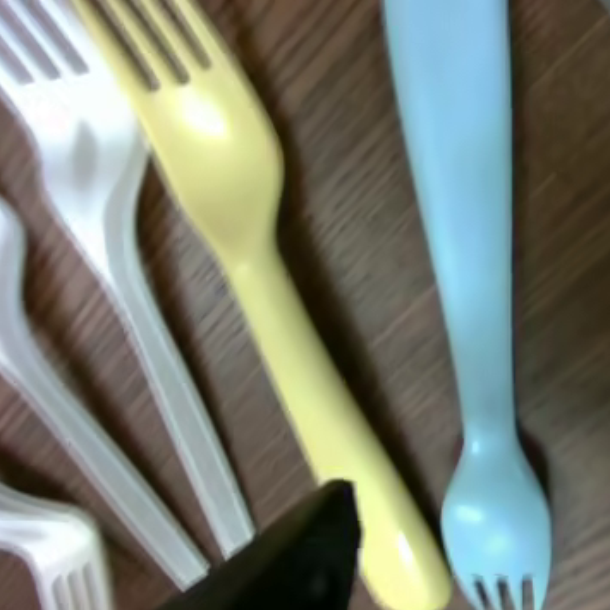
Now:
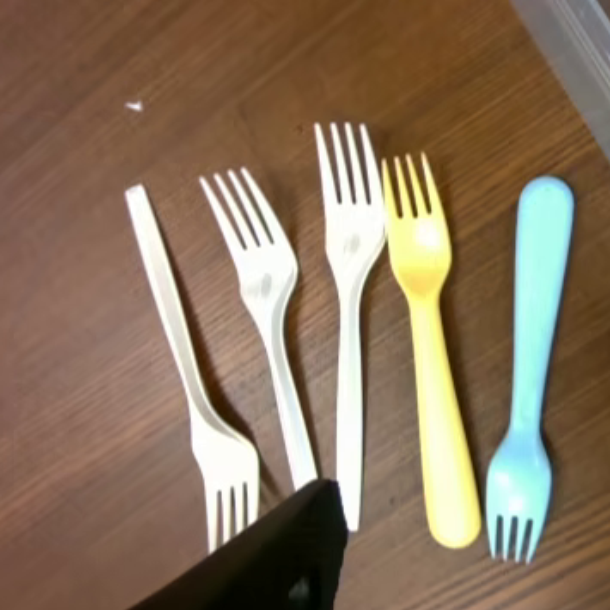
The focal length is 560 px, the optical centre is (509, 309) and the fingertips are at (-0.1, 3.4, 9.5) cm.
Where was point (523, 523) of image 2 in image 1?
[516, 584]
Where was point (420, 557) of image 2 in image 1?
out of view
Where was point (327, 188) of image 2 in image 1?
out of view
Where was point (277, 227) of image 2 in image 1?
out of view
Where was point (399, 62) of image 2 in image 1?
out of view
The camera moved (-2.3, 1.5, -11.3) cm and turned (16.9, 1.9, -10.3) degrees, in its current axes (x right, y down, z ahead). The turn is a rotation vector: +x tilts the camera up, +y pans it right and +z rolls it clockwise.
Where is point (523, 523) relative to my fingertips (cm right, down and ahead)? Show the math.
Same point in image 1: (516, 584)
Lens distortion: small
With the camera's turn undone = (516, 584) rotated by (-16.9, -1.9, 10.3) degrees = (419, 826)
Disparity in y = 826 - 523 = 303 px
Pixels from centre = 826 - 309 = 517 px
Depth = (focal length · move down - pixels from centre · move ahead) / disparity = (560 · 1.5 - 517 · (-11.3)) / 303 = (840 - (-5842.1)) / 303 = 6682.1 / 303 = 22.1 cm
Right of the camera = (x - centre x) · depth / focal length = (523 - 509) · 22.1 / 560 = 0.6 cm
Down from the camera = (y - centre y) · depth / focal length = (523 - 309) · 22.1 / 560 = 8.4 cm
Offset = (right, down, depth) - fingertips = (0.6, 8.4, 22.1) - (-0.1, 3.4, 9.5) = (0.7, 5.0, 12.6) cm
Would the fingertips close on that exact spot? no
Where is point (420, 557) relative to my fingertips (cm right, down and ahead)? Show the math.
Same point in image 1: out of view, so can't triangulate
Estimated depth ≈ 23.6 cm
Right of the camera = (x - centre x) · depth / focal length = (420 - 509) · 23.6 / 560 = -3.8 cm
Down from the camera = (y - centre y) · depth / focal length = (557 - 309) · 23.6 / 560 = 10.5 cm
Offset = (right, down, depth) - fingertips = (-3.8, 10.5, 23.6) - (-0.1, 3.4, 9.5) = (-3.7, 7.1, 14.1) cm
Would the fingertips close on that exact spot? no
